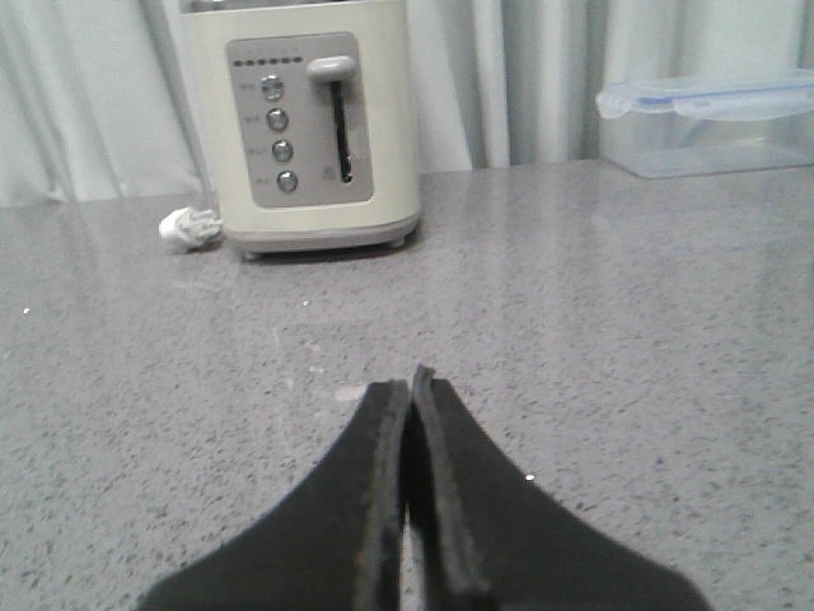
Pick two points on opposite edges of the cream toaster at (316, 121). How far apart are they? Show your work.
Actual size ≈ 14.1 cm
Endpoints: (203, 132), (412, 113)
Size in the image = √((412 - 203)² + (132 - 113)²) = 210 px
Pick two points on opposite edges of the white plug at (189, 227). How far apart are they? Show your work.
Actual size ≈ 3.5 cm
Endpoints: (185, 206), (195, 251)
Size in the image = √((195 - 185)² + (251 - 206)²) = 46 px
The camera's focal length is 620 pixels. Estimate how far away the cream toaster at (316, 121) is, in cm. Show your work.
Distance from the camera = focal length · actual size / size in the image = 620 · 14.1 / 210 = 41.6 cm
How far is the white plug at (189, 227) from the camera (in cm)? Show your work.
Distance from the camera = focal length · actual size / size in the image = 620 · 3.5 / 46 = 47.2 cm
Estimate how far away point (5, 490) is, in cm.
24.7
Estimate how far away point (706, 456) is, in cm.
23.7
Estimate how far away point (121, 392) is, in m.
0.308
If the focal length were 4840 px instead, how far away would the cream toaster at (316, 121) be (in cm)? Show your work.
Distance from the camera = focal length · actual size / size in the image = 4840 · 14.1 / 210 = 325.0 cm
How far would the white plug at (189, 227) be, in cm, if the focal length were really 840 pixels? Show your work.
Distance from the camera = focal length · actual size / size in the image = 840 · 3.5 / 46 = 63.9 cm
